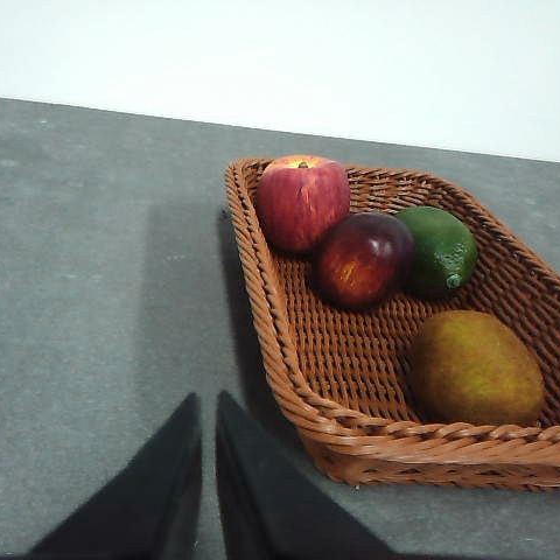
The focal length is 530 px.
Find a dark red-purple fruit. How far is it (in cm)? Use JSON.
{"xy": [364, 258], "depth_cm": 32.4}
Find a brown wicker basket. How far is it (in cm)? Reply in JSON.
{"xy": [294, 385], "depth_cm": 21.2}
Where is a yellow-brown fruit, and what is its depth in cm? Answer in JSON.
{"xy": [474, 369], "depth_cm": 25.1}
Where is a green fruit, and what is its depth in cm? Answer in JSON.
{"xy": [436, 246], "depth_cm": 35.0}
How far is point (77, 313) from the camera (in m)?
0.329
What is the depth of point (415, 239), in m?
0.358
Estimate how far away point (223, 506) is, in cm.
11.2
